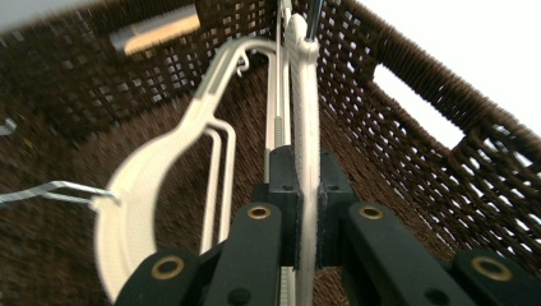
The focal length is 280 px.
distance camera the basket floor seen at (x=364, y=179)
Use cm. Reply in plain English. The camera is separated from the basket floor seen at (x=364, y=179) by 25.3 centimeters.
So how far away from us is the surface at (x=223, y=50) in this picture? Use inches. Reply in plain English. The surface at (x=223, y=50) lies at roughly 11.0 inches from the camera.
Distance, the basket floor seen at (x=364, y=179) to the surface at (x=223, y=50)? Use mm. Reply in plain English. The Euclidean distance from the basket floor seen at (x=364, y=179) to the surface at (x=223, y=50) measures 186 millimeters.
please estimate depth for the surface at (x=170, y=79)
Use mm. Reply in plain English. Seen from the camera, the surface at (x=170, y=79) lies at a depth of 289 millimeters.
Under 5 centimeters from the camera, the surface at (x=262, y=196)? no
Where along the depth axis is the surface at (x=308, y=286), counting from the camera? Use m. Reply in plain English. The depth of the surface at (x=308, y=286) is 0.082 meters.
